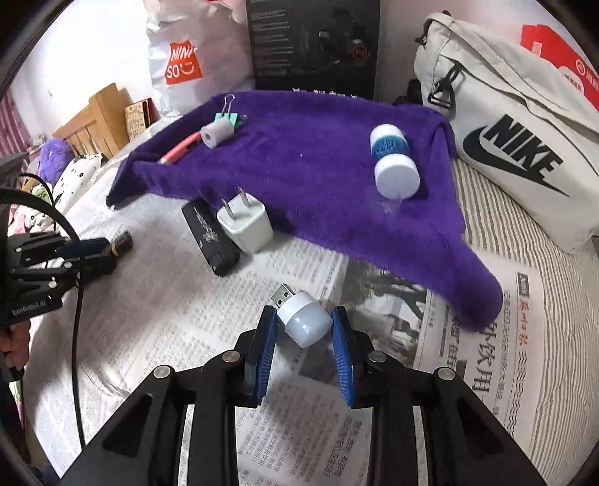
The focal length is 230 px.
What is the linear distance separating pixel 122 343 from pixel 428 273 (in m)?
0.211

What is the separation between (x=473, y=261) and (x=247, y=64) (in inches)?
17.24

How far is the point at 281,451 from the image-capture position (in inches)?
3.29

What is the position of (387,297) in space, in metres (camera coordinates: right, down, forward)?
(0.051, 0.026, 0.133)

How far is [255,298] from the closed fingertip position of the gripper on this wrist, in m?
0.034

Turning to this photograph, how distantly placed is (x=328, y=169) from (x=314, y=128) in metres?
0.093

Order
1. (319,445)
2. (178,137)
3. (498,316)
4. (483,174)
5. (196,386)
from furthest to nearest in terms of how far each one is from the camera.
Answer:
1. (178,137)
2. (483,174)
3. (498,316)
4. (319,445)
5. (196,386)

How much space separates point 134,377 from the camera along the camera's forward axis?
102 millimetres

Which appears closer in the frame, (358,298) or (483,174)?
(358,298)

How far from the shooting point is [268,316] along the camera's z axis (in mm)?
107

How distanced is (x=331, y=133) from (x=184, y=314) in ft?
0.784

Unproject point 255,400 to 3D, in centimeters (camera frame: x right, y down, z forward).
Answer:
(-1.6, 4.8, 6.4)

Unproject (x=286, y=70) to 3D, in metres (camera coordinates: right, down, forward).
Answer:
(-0.029, -0.303, 0.288)

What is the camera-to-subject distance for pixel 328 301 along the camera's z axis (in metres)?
0.134

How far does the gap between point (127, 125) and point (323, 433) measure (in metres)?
1.005

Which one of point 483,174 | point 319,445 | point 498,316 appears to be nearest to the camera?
point 319,445

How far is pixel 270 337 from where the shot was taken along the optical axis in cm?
9.6

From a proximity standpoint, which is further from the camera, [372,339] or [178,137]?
[178,137]

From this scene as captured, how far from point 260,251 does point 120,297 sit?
0.401ft

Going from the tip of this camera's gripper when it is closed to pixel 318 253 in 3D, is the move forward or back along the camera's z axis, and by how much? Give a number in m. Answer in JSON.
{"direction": "forward", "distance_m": 0.024}

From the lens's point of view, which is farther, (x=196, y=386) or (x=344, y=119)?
(x=344, y=119)

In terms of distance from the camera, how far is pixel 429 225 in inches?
4.47

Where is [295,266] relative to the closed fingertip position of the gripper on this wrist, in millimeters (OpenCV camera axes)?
(-7, -29, 20)

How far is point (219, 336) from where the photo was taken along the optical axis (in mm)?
123

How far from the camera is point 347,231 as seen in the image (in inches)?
5.27

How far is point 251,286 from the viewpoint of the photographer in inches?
5.61

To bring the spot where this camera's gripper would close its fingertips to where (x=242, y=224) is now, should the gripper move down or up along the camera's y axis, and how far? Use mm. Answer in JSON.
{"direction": "up", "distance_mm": 55}
